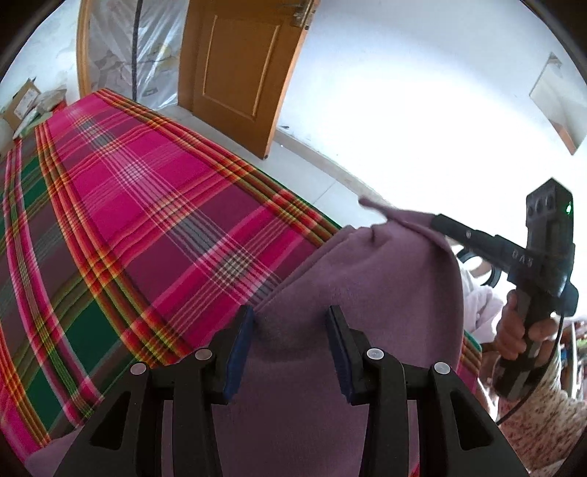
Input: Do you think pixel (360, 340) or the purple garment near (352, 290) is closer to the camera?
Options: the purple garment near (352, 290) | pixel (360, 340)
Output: pixel (360, 340)
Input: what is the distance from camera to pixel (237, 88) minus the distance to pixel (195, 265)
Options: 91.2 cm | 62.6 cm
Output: 91.2 cm
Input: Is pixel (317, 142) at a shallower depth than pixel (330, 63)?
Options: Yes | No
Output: No
